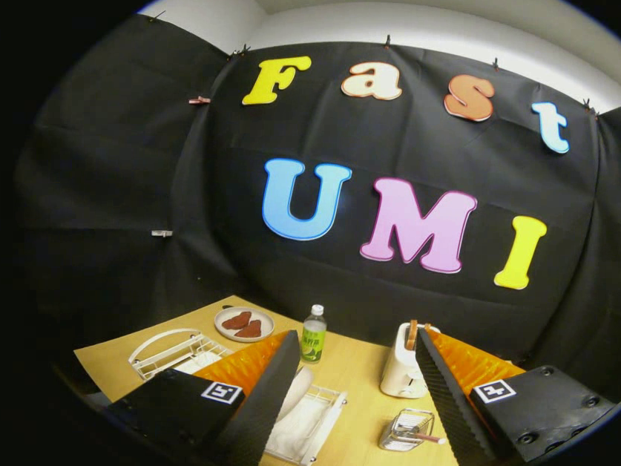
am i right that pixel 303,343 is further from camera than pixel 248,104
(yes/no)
no
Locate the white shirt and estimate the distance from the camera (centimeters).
not in view
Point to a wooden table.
357,373
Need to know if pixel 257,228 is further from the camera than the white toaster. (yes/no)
yes
